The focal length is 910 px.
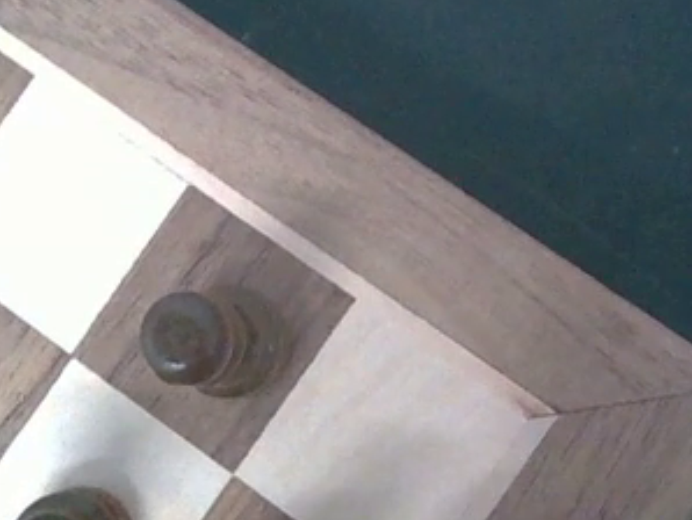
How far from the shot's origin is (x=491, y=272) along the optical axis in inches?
5.04

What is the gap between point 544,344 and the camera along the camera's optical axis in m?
0.13

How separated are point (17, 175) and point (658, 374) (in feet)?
0.32

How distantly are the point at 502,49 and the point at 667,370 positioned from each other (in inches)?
2.52

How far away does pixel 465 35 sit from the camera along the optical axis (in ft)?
0.52

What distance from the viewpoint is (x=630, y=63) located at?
0.502ft

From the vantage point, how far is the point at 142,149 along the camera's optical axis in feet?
0.45

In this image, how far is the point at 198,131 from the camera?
0.14m

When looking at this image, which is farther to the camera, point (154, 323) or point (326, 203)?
point (326, 203)

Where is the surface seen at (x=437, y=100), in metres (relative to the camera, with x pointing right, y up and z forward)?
(0.016, 0.027, 0.157)

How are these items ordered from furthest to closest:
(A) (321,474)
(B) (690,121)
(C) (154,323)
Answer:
(B) (690,121), (A) (321,474), (C) (154,323)

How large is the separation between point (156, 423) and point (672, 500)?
7.3cm

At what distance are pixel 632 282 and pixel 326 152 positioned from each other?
0.184 feet

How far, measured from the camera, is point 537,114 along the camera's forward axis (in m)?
0.15

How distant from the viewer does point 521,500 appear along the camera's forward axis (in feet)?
0.41

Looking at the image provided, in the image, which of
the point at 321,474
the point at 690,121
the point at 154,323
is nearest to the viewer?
the point at 154,323

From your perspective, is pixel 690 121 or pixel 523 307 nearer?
pixel 523 307

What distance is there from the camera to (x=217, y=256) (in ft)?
0.44

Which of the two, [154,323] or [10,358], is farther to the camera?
[10,358]

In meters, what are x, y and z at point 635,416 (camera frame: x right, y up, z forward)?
(0.040, -0.022, 0.123)

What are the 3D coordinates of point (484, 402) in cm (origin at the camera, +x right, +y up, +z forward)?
(1.9, -2.0, 12.6)

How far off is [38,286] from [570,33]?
96 mm

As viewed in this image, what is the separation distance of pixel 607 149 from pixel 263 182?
59 millimetres
